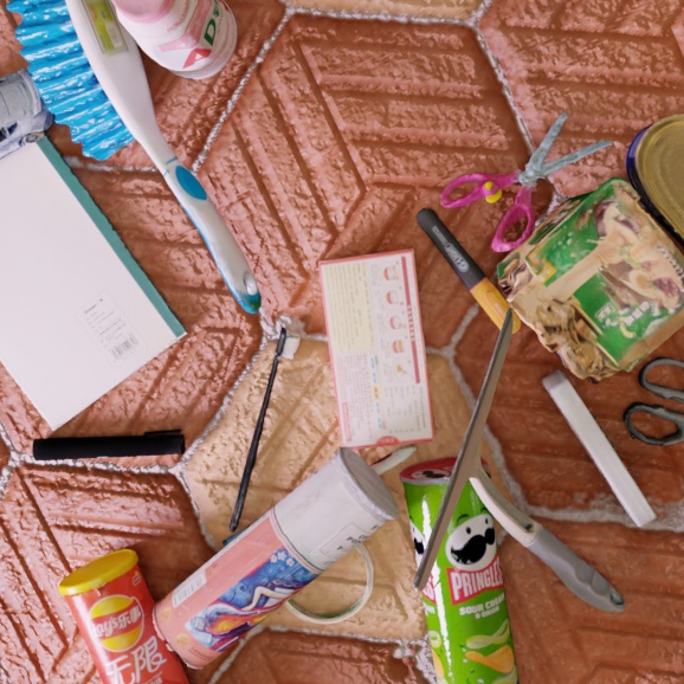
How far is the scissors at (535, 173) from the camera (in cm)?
82.1
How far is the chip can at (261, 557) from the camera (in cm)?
88.8
